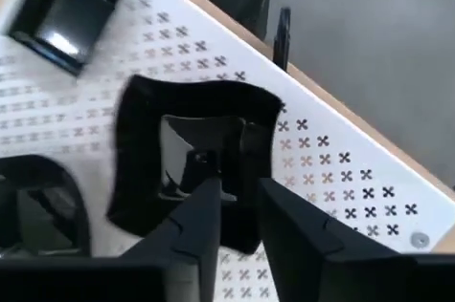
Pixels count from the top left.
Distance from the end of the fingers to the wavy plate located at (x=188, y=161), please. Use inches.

2.4 inches.

